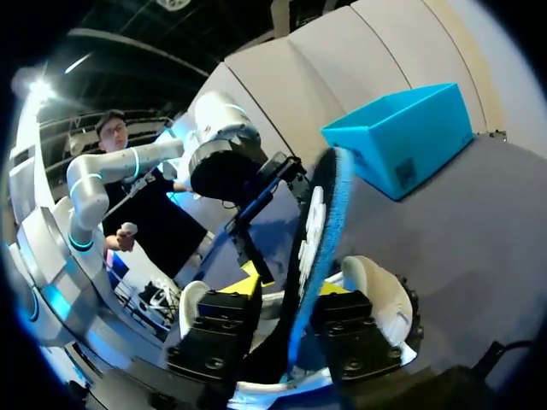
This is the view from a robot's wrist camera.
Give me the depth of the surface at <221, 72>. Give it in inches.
47.7
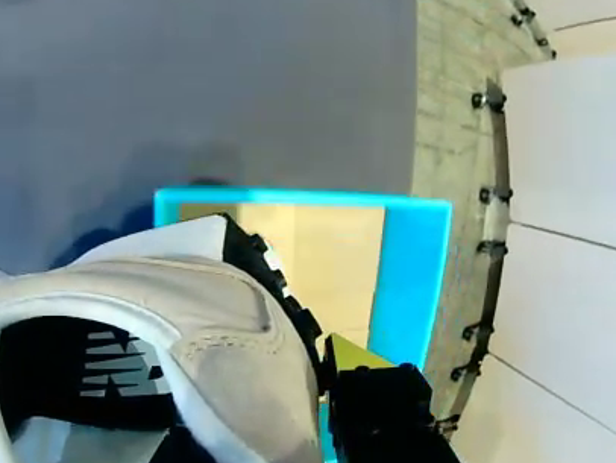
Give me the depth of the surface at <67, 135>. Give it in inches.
12.3
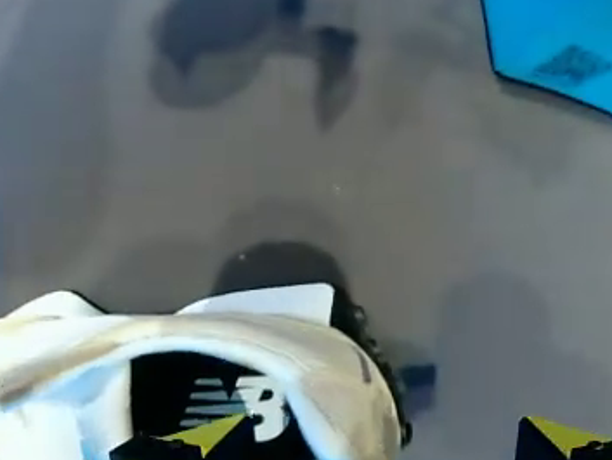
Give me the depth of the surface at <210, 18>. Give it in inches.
8.1
